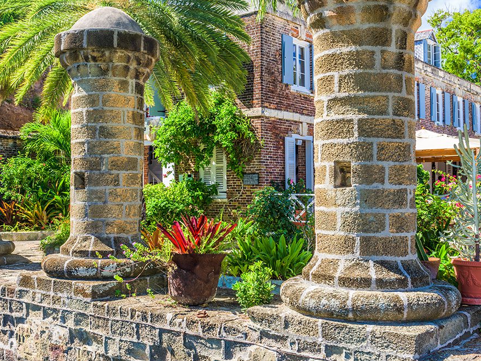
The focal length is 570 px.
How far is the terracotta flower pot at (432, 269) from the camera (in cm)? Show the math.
Edges: (432, 256), (432, 279)
Real span ~ 22.6 cm
Span in pixels = 279 - 256 = 23 px
Distance from the camera = focal length * real span / span in pixels = 570 * 22.6 / 23 = 560.1 cm
